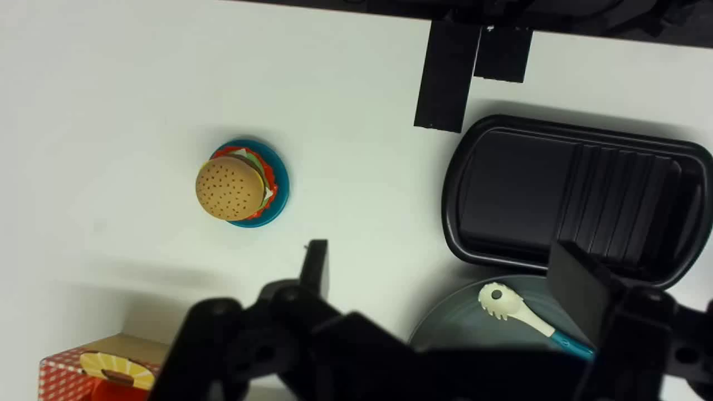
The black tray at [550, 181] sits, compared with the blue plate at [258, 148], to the right in the photo.
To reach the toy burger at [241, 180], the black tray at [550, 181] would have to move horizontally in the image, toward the left.
